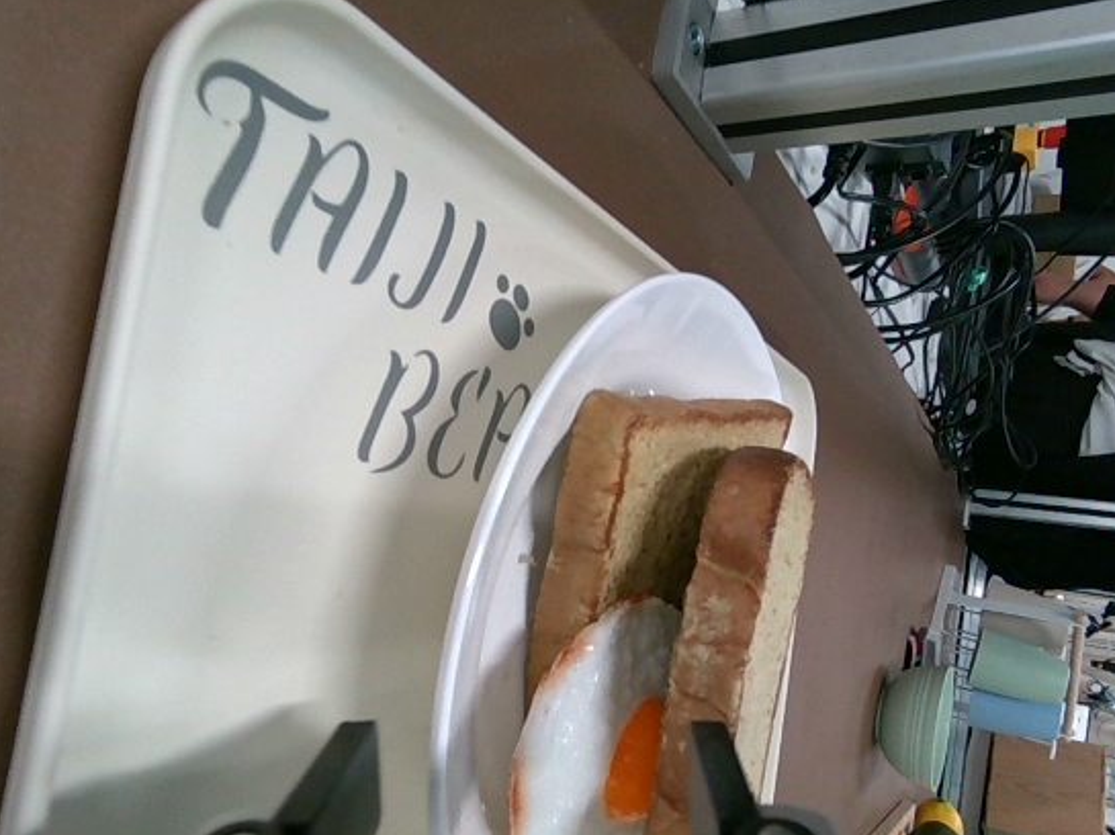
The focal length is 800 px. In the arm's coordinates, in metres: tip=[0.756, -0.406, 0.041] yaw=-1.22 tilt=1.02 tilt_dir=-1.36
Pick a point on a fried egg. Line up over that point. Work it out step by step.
Fried egg: at (588, 745)
Spot straight below the gripper: (458, 730)
Gap right in the image ~ 0.040 m
Gap up in the image ~ -0.022 m
Image right, in the arm's axes = (cos(yaw), sin(yaw)) = (cos(-1.22), sin(-1.22)) = (0.344, -0.939)
Image up, in the arm's axes = (-sin(yaw), cos(yaw)) = (0.939, 0.344)
Move = gap right * image right + gap up * image up = 0.040 * (0.344, -0.939) + (-0.022) * (0.939, 0.344) = (-0.007, -0.045) m
Goal = tip + move = (0.756, -0.406) + (-0.007, -0.045) = (0.749, -0.451) m
Distance to move = sqrt((-0.007)**2 + (-0.045)**2) = 0.046 m
Lined up before the move (within 0.02 m)? 0.046 >= 0.02, so no
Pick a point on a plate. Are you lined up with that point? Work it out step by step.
Plate: at (674, 336)
Spot straight below the gripper: (458, 730)
Gap right in the image ~ 0.101 m
Gap up in the image ~ 0.080 m
Image right, in the arm's axes = (cos(yaw), sin(yaw)) = (cos(-1.22), sin(-1.22)) = (0.344, -0.939)
Image up, in the arm's axes = (-sin(yaw), cos(yaw)) = (0.939, 0.344)
Move = gap right * image right + gap up * image up = 0.101 * (0.344, -0.939) + 0.080 * (0.939, 0.344) = (0.110, -0.067) m
Goal = tip + move = (0.756, -0.406) + (0.110, -0.067) = (0.866, -0.473) m
Distance to move = sqrt(0.110**2 + (-0.067)**2) = 0.129 m
Lined up (within 0.02 m)? 0.129 >= 0.02, so no
